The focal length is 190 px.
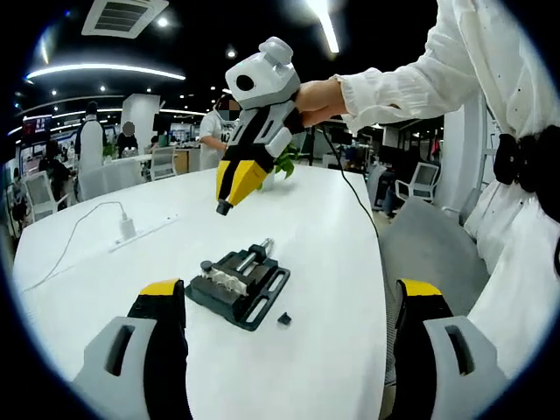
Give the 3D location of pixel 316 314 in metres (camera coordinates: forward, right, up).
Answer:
(0.243, 0.045, -0.169)

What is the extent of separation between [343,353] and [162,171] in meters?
3.42

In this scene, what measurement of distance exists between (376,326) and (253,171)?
281 mm

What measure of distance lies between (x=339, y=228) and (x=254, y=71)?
493mm

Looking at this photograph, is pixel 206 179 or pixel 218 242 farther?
pixel 206 179

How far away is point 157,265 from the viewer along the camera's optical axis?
0.956 ft

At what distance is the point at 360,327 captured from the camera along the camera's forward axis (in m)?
0.21

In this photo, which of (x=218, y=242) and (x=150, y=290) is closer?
(x=150, y=290)

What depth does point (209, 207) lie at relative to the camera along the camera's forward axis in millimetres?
617

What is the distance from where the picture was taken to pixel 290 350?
18.0 cm

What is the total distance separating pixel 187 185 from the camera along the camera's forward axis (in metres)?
0.87

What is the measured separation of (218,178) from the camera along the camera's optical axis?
0.20 m

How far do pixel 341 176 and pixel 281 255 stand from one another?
1.35 meters

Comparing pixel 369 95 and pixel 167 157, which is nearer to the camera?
pixel 369 95

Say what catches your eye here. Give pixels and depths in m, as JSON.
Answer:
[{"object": "white sleeve", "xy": [394, 83], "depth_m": 0.193}]

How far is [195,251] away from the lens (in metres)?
0.36

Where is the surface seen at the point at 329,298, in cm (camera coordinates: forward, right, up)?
(27.7, 7.2, -16.0)

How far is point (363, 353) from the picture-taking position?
0.17 metres
